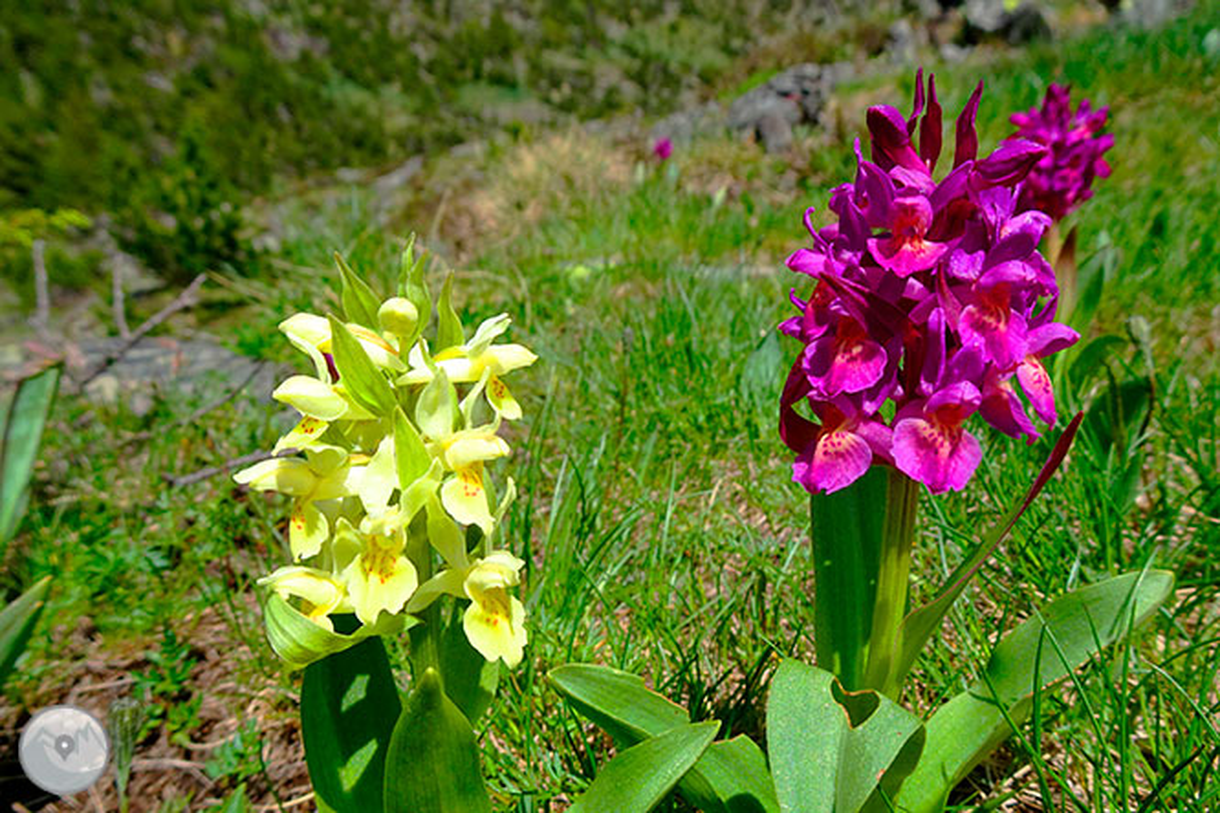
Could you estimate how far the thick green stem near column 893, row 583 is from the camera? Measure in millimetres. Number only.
166
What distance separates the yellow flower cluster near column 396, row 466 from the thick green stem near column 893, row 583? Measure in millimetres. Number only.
92
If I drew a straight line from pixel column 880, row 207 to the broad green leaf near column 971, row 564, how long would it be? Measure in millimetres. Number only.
62
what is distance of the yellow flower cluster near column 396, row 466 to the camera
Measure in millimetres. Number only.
151
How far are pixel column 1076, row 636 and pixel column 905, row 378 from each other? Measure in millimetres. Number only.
56
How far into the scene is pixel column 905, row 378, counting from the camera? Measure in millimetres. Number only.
161
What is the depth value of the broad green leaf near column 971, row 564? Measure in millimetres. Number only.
151
